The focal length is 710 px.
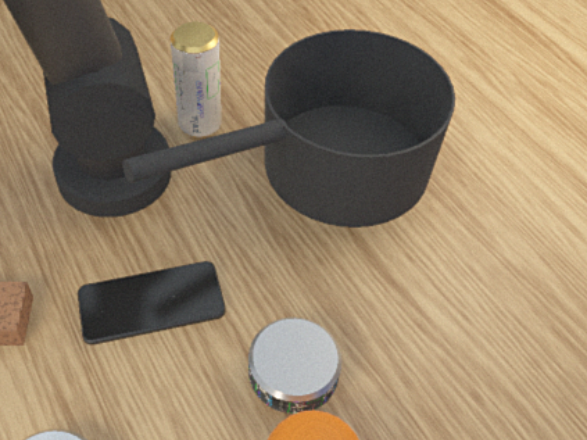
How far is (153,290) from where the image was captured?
27.83 inches

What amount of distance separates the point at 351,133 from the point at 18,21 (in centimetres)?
41.3

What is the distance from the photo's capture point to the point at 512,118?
90.5 centimetres

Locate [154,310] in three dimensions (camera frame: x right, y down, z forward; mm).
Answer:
(-137, 89, 693)

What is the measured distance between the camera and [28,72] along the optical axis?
0.91 meters

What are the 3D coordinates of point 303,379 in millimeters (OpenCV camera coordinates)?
(8, 141, 628)

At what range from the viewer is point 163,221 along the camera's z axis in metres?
0.77

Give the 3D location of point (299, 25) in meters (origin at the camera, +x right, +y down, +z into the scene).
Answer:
(0.007, -0.274, 1.002)

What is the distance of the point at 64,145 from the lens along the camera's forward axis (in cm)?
68.0

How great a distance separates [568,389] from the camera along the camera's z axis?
2.223 feet

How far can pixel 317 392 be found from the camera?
2.041 feet

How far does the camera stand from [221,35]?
3.217ft

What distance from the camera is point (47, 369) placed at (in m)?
0.66
